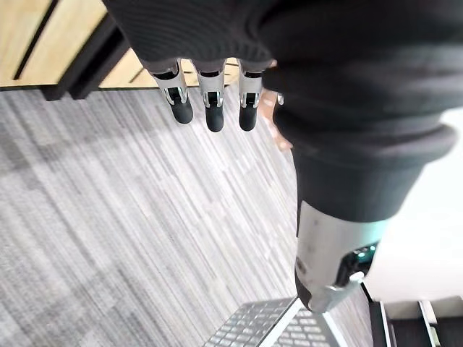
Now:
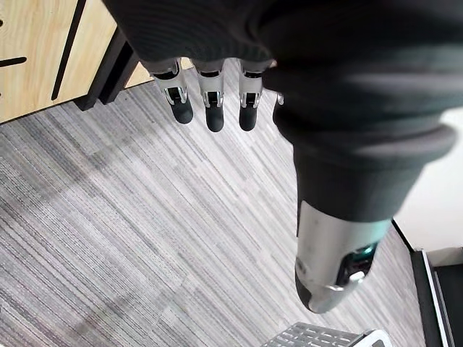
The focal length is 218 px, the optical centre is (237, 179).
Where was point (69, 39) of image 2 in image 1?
[43, 18]
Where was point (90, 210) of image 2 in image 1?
[23, 203]
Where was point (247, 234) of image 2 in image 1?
[204, 259]
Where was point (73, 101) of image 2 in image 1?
[39, 88]
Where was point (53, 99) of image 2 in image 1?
[15, 79]
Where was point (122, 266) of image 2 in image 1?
[45, 274]
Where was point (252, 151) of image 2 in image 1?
[223, 175]
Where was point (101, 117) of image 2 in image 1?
[67, 111]
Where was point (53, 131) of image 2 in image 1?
[7, 114]
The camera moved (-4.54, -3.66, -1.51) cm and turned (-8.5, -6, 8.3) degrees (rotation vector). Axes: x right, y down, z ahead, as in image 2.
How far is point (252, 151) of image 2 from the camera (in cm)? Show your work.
In image 1: (223, 175)
Lens distortion: small
With the camera's turn undone = (223, 175) rotated by (8.5, 6, -8.3) degrees = (243, 143)
Shift in x = 243 - 252 = -9 px, too small to triangulate
Depth ~ 112.3 cm
